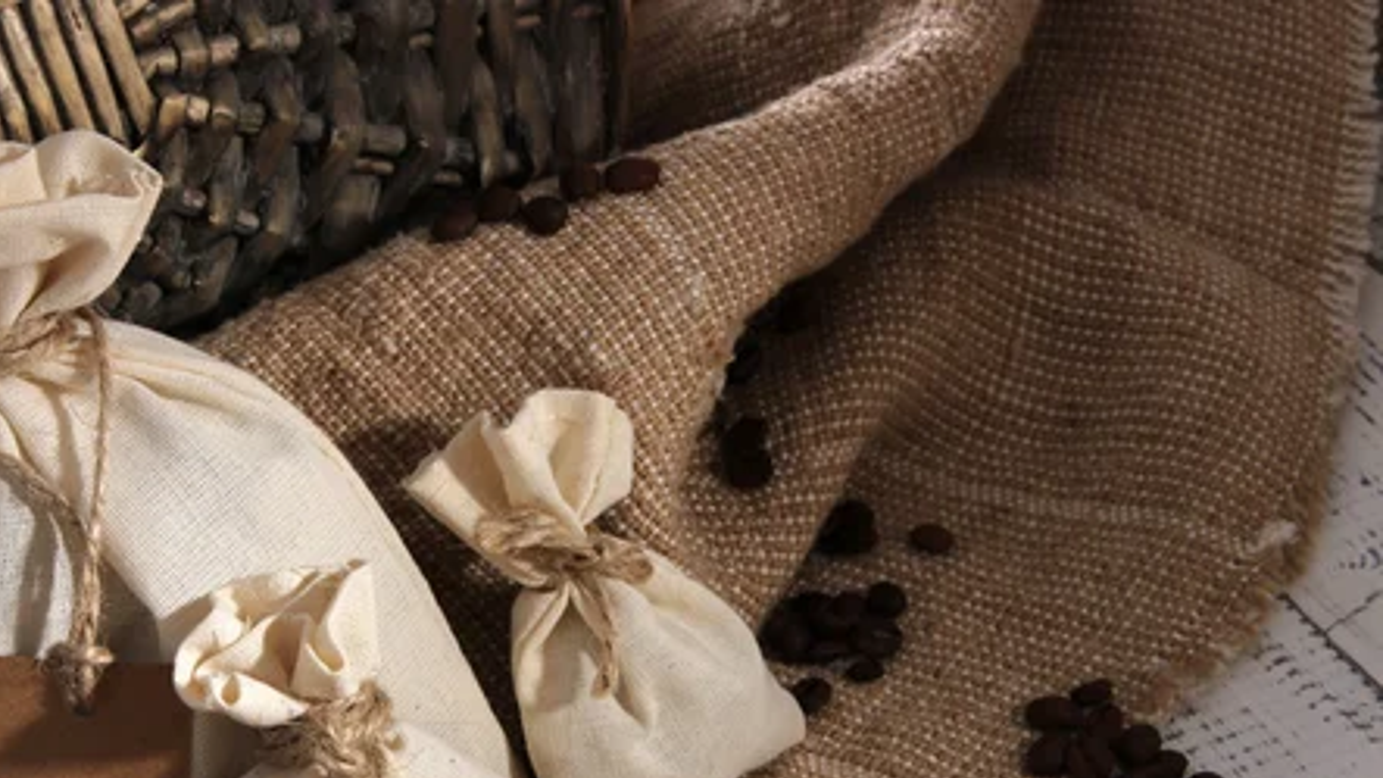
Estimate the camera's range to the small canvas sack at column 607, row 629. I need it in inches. Close to 30.1 inches.
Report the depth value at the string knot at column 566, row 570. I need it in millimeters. Maybe 765 millimeters.
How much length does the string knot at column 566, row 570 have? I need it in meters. around 0.042 meters
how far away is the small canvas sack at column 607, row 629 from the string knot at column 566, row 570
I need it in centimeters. Close to 1.6 centimeters.
